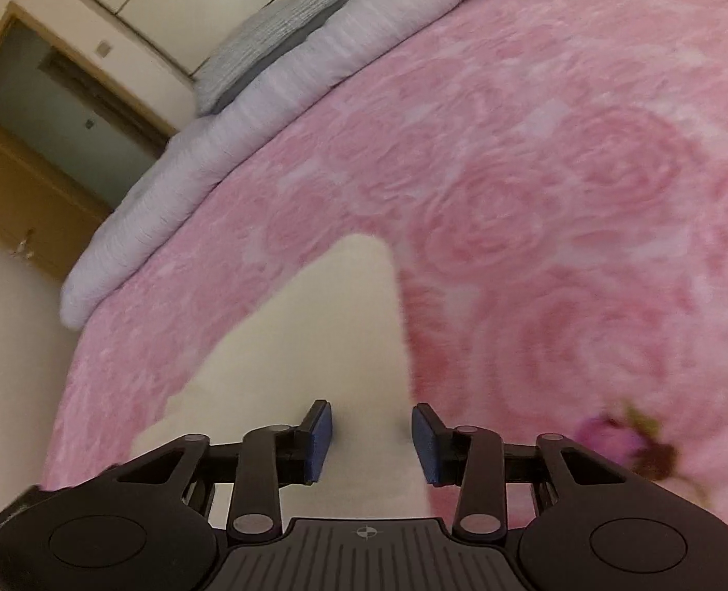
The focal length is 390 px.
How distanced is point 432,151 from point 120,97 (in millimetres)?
2253

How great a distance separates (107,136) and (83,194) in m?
1.177

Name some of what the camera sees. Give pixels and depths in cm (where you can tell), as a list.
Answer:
- folded cream-white fleece garment (326, 345)
- pink rose blanket (574, 221): 20.0 cm

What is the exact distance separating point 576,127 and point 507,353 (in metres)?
0.188

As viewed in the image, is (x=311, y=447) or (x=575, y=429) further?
(x=575, y=429)

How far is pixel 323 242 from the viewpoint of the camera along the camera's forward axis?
14.64 inches

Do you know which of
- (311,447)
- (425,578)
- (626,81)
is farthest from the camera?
(626,81)

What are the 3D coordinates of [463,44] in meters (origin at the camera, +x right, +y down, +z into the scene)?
(0.132, -0.342, 0.431)

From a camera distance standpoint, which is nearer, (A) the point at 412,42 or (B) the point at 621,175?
(B) the point at 621,175

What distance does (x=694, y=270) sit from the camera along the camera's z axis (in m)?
0.136

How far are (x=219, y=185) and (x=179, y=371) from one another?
1.445 feet

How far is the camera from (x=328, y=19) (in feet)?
1.886

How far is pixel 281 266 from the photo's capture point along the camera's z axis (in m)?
0.400

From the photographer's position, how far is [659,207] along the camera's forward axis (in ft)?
0.540

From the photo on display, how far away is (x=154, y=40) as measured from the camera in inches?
60.02

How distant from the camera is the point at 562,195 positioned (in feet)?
0.708

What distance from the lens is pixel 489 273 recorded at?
0.726 feet

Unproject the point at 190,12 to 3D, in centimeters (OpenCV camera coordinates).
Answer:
(-90.4, -150.2, 146.7)
